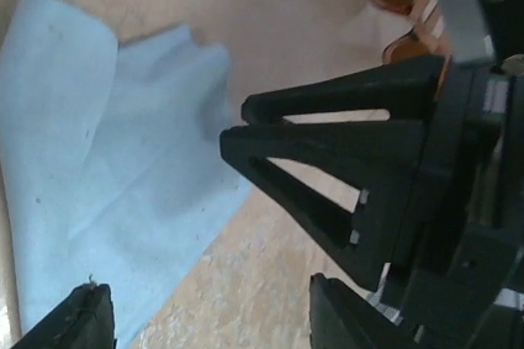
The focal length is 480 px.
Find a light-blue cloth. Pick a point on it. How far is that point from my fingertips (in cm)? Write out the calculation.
Where the fingertips would meet: at (209, 306), depth: about 9.5 cm
Light-blue cloth: at (120, 184), depth: about 17.9 cm
Ahead = object depth - fingertip depth = 17.9 - 9.5 = 8.4 cm
Right of the fingertips: about -3.2 cm
Down from the fingertips: about -1.6 cm
Straight-line distance = sqrt(ahead^2 + right^2 + down^2) = sqrt(8.4^2 + (-3.2)^2 + (-1.6)^2) = 9.1 cm
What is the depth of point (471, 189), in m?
0.139
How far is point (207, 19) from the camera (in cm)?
21.8
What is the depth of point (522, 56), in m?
0.120
